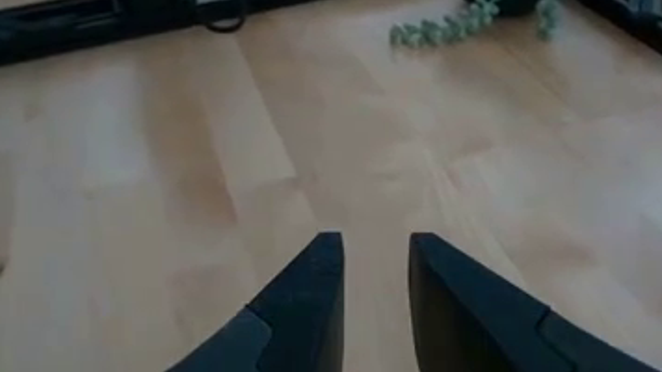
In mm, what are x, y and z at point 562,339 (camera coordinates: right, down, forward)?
(25, 17, 68)

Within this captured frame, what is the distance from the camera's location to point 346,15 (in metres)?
0.527

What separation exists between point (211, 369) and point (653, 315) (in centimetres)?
28.8

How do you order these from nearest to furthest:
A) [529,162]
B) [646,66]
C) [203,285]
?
[203,285] < [529,162] < [646,66]

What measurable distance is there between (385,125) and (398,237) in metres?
0.101

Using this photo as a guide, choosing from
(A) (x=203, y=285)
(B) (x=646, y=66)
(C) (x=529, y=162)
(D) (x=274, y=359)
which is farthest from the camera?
(B) (x=646, y=66)

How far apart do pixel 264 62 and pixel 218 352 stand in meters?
0.433

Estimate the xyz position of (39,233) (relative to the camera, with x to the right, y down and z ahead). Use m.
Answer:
(-0.172, 0.028, 0.353)

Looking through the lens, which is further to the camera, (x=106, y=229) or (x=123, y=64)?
(x=123, y=64)

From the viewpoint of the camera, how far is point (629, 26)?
1.564 ft

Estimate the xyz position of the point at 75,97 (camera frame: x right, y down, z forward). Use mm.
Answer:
(-197, -68, 455)

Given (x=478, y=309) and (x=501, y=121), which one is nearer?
(x=478, y=309)

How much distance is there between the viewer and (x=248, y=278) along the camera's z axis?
1.053ft

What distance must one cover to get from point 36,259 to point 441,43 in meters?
0.333

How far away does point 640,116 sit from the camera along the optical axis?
40.4 cm

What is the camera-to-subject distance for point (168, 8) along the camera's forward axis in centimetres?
51.5

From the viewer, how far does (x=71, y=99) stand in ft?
1.486

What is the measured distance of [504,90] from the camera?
1.422 feet

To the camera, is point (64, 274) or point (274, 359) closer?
point (274, 359)

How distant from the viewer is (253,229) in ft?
1.137

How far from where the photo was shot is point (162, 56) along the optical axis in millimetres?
492

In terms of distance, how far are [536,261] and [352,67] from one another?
215 mm

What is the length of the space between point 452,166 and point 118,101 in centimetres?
25.3
